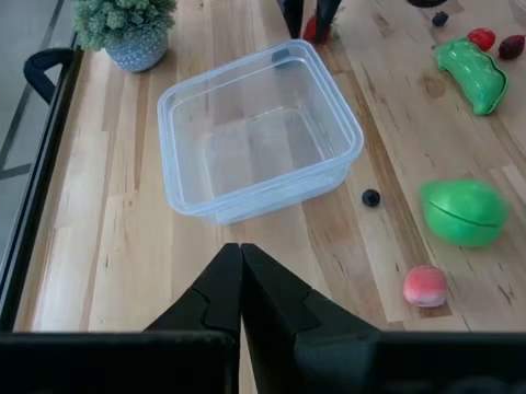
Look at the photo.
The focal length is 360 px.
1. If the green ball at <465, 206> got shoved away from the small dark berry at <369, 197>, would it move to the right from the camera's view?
yes
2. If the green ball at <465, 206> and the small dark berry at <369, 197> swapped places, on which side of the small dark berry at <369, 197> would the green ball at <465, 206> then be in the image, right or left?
left
